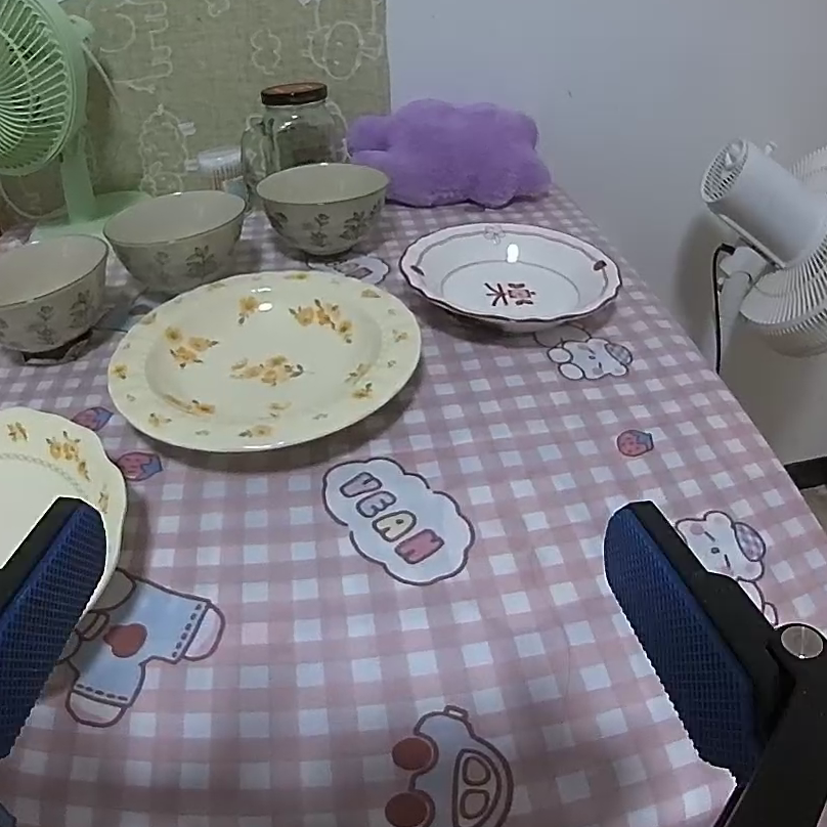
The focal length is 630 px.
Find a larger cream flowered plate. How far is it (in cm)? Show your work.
Position in the image: (265, 360)
Edges: (107, 384), (421, 339)
Size in pixels = √((421 - 107)² + (384 - 339)²) = 317 px
Physical size ≈ 20.4 cm
Distance = focal length · physical size / size in pixels = 630 · 20.4 / 317 = 40.5 cm
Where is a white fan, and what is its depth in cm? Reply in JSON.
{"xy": [809, 248], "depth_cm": 60.3}
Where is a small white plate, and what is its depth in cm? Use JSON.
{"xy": [507, 284], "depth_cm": 52.2}
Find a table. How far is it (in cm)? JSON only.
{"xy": [512, 498], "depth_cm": 32.6}
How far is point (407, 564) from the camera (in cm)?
29.4
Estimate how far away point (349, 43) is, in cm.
69.9
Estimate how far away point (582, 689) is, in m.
0.223
